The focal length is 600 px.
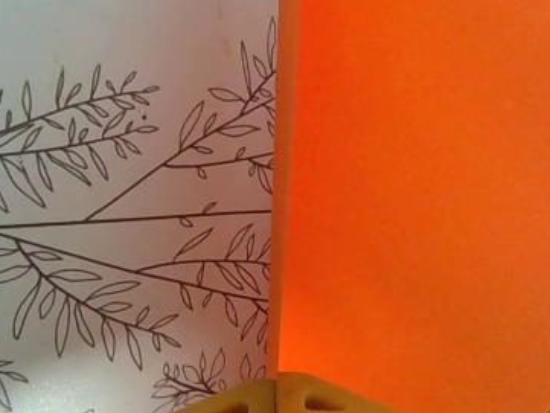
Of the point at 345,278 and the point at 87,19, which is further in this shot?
the point at 345,278

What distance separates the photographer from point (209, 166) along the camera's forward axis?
0.110 metres

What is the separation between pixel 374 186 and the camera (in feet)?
0.361

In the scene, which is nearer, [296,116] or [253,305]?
[296,116]

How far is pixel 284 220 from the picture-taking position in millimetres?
109

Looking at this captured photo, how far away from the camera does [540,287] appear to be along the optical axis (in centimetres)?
12.1

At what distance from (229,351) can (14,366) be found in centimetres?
4.3

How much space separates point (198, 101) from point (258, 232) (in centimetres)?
3.0

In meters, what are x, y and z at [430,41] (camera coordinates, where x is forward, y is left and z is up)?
(0.103, -0.027, 0.029)

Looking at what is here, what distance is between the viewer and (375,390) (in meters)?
0.125

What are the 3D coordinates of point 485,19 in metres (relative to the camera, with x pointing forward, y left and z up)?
(0.103, -0.037, 0.033)

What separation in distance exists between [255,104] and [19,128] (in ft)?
0.142

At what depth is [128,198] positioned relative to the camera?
0.102 meters

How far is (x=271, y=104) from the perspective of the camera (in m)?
0.115

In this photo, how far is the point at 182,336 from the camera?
116 millimetres

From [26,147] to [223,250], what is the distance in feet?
0.139

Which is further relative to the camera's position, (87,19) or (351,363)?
(351,363)

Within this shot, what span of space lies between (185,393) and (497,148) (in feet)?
0.250

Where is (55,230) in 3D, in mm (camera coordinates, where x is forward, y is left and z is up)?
(95, 35, -4)

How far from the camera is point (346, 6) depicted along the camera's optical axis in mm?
100
